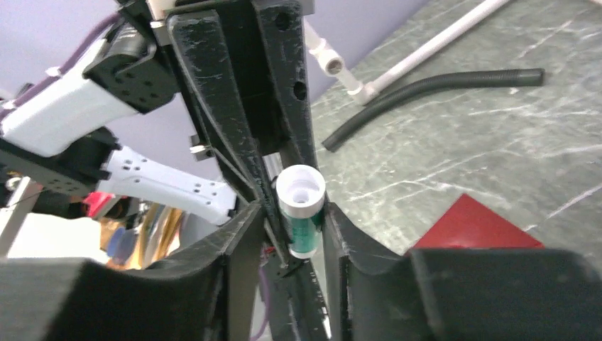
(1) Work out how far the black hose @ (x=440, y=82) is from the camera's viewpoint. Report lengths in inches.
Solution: 21 in
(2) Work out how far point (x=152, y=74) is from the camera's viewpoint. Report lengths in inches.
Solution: 9 in
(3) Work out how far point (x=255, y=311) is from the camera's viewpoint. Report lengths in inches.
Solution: 23 in
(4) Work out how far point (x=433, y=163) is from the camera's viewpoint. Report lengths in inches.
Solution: 20 in
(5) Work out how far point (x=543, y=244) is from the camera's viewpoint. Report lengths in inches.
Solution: 15 in
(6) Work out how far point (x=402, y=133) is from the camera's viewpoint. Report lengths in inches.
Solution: 22 in
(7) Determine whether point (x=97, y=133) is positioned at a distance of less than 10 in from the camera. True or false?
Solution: false
